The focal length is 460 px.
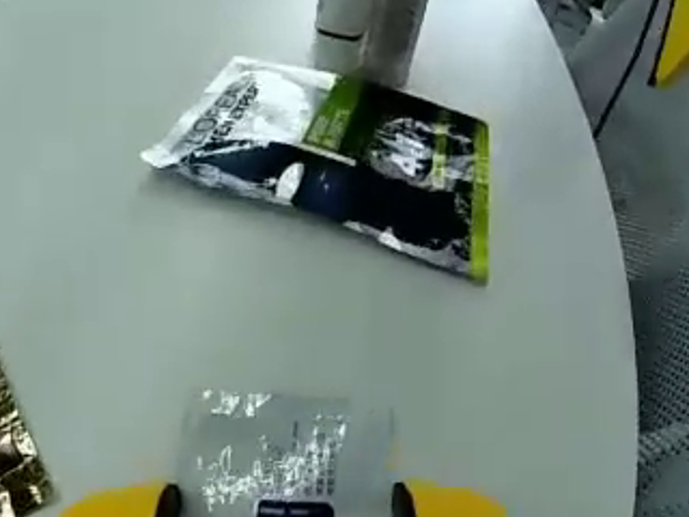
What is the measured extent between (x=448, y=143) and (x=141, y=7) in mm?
268

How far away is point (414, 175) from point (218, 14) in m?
0.215

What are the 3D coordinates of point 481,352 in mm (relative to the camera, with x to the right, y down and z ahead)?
(54, 35, 170)

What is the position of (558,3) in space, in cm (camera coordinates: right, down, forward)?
(115.9, -130.7, 191.0)

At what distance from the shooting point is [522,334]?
0.585 feet

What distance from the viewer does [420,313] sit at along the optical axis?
0.175 meters

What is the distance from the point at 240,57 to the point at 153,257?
0.163 m

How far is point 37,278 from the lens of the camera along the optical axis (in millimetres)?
149

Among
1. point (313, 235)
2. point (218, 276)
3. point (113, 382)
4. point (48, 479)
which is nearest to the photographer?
point (48, 479)

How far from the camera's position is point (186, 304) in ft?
0.514

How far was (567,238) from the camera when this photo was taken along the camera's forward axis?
8.75 inches

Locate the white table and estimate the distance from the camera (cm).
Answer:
(7, 130), 19.6 cm

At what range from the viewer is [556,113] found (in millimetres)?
308

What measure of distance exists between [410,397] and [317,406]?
0.111 ft

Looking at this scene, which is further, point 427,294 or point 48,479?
point 427,294

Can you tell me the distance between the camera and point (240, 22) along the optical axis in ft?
0.990

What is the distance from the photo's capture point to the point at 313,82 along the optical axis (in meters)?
0.253
